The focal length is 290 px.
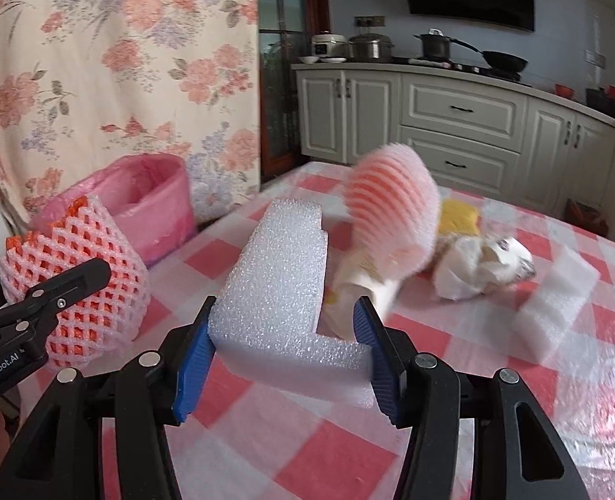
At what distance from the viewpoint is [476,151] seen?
1.368 m

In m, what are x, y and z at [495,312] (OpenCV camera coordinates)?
(0.178, 0.061, 0.232)

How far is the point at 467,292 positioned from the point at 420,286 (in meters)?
0.050

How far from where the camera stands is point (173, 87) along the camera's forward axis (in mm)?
514

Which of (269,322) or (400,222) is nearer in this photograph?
(269,322)

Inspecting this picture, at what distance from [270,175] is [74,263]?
2.047 metres

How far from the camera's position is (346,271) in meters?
0.237

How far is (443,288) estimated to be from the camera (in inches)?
9.38

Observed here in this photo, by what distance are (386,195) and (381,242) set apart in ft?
0.116

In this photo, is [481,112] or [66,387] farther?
[481,112]

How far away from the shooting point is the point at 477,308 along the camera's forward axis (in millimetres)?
240

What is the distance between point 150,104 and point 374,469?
2.155ft

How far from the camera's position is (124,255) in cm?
15.9

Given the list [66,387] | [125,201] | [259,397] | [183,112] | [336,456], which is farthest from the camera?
[183,112]

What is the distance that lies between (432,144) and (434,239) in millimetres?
1582

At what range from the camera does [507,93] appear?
109.3 cm

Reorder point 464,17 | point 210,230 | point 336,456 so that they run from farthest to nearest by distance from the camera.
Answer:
point 464,17, point 210,230, point 336,456

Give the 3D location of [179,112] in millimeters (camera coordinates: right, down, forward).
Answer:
(-278, -300, 549)

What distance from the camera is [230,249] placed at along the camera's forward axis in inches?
13.29

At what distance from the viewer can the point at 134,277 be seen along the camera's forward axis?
16.6cm

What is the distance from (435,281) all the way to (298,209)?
0.539 feet

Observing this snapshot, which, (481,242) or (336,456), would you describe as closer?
(336,456)

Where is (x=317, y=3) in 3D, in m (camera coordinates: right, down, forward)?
(0.125, -2.005, 1.774)
